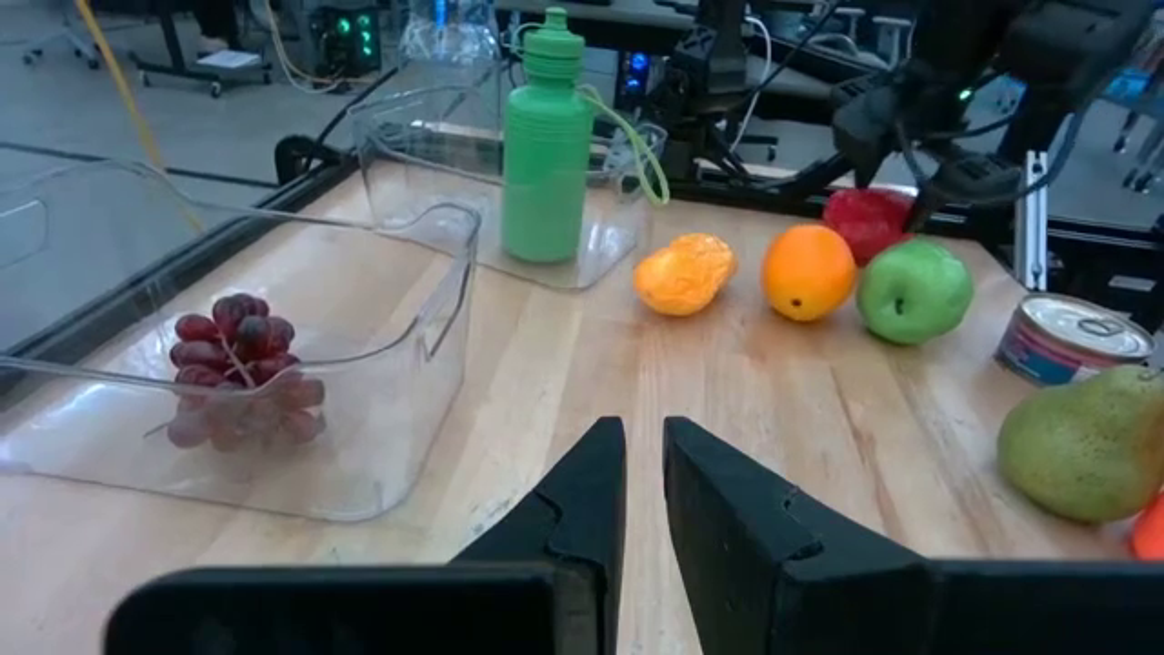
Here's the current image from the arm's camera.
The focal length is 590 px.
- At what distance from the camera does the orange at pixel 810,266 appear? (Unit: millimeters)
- 443mm.
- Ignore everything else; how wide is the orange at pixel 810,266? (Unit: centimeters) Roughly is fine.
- 7cm.
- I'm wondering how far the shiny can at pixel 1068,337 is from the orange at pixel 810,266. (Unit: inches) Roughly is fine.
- 7in.
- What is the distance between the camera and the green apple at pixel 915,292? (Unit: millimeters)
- 426mm.
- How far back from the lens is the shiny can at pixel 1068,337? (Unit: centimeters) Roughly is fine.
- 42cm.
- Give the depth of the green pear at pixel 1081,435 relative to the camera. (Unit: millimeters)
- 303mm.
